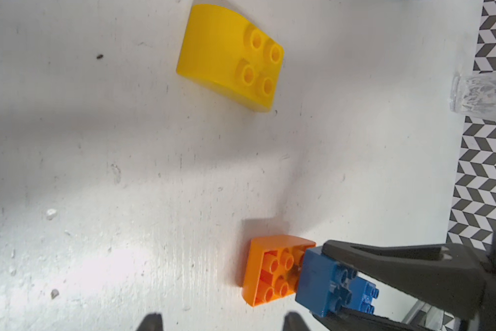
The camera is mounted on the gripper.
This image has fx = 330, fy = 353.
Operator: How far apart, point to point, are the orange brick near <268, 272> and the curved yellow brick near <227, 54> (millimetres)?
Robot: 124 mm
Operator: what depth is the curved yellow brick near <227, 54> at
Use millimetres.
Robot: 158 mm
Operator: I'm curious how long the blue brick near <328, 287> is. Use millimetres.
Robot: 51 mm
